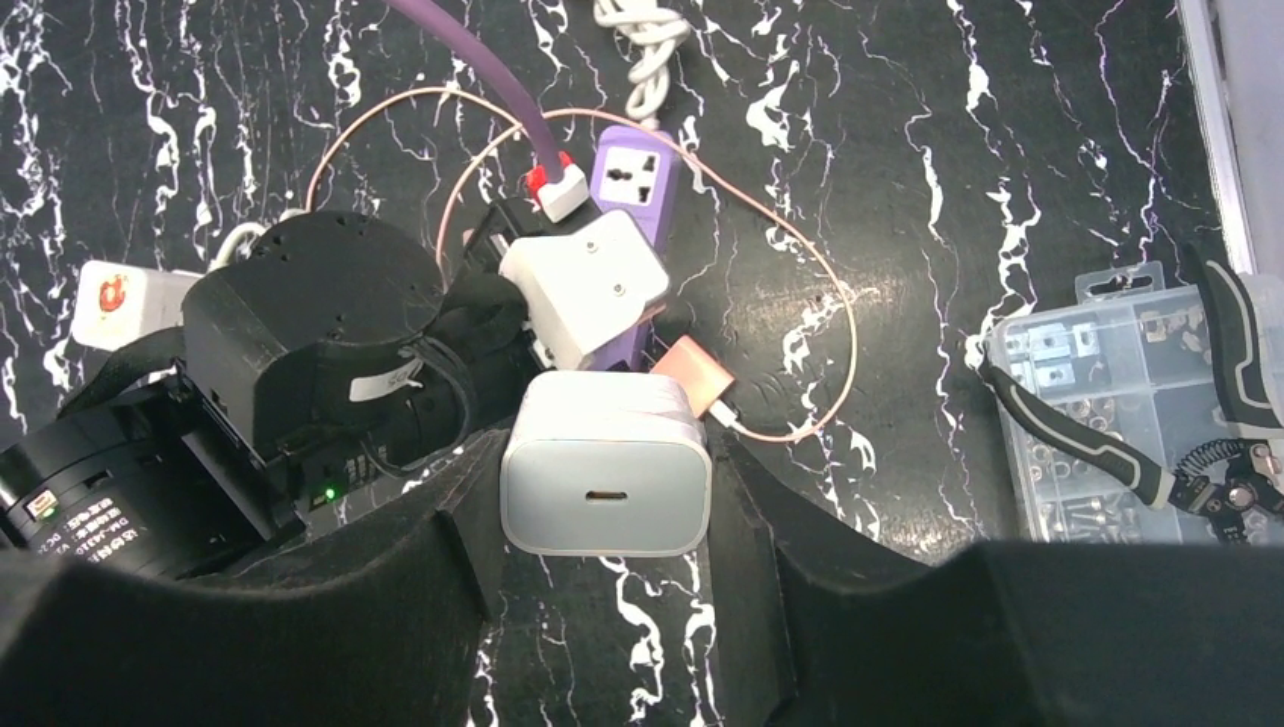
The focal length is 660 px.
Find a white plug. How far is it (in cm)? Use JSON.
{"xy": [591, 279], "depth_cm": 25.2}
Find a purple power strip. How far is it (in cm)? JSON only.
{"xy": [635, 165], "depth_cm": 41.2}
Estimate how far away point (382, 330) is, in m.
0.20
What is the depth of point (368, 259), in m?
0.21
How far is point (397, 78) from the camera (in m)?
0.48
